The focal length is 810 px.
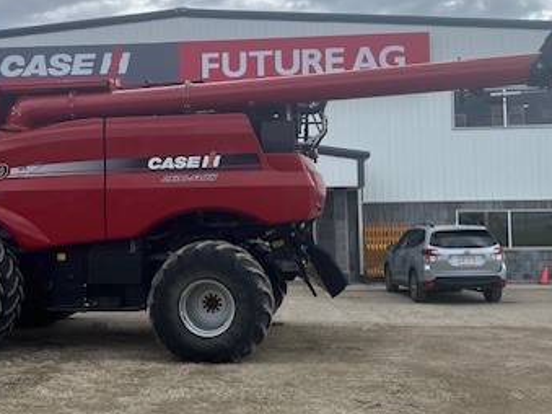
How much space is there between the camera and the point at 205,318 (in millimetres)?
8734

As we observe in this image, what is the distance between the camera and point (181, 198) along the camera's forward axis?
29.3 ft

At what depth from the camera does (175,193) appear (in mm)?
8923

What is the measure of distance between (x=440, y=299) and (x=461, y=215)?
4926 mm

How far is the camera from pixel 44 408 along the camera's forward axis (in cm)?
650

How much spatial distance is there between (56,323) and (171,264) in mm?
4253

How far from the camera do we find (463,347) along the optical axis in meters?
10.2

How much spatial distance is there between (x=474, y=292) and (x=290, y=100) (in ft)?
38.1

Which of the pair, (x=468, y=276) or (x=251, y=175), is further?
(x=468, y=276)

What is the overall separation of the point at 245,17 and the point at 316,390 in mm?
16265

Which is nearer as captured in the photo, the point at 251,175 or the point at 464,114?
the point at 251,175

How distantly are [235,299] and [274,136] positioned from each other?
1938mm

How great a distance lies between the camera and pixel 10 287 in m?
8.70

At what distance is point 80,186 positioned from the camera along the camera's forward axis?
8.93m

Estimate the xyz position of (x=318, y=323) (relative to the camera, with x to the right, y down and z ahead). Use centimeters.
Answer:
(62, 175, 1239)

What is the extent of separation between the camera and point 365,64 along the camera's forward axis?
2212 cm

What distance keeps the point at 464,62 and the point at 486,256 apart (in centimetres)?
802

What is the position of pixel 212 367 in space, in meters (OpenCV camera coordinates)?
(-0.66, 1.66, 8.40)

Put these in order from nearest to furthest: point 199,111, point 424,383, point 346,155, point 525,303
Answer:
point 424,383, point 199,111, point 525,303, point 346,155

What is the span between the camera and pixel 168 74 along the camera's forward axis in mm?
21876

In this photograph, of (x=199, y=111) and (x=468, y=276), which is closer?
(x=199, y=111)

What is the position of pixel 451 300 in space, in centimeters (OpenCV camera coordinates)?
(361, 193, 1731)

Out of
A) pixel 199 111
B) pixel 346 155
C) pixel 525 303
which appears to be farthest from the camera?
pixel 346 155
